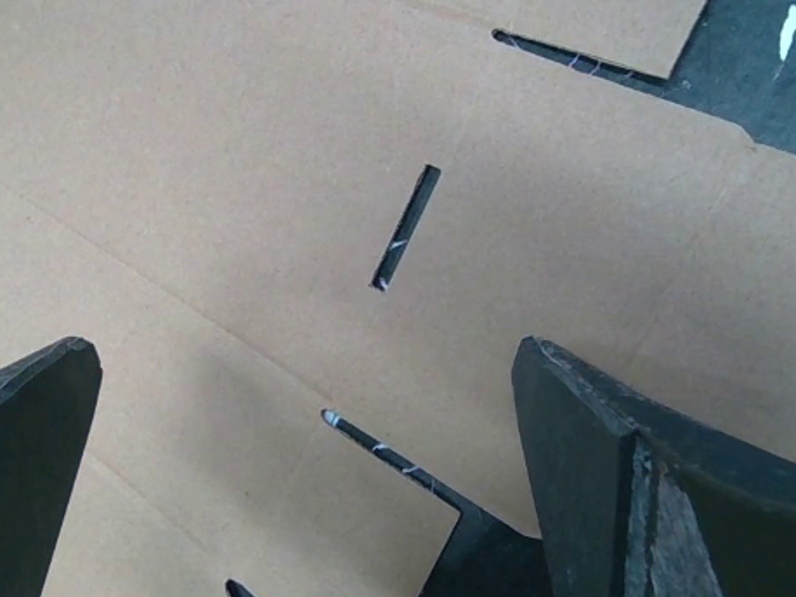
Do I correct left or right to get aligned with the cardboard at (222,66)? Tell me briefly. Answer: Left, that's it.
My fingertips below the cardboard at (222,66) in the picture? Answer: Yes.
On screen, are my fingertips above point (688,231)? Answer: No.
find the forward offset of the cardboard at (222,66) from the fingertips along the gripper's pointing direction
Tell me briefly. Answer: 0.085 m or so.
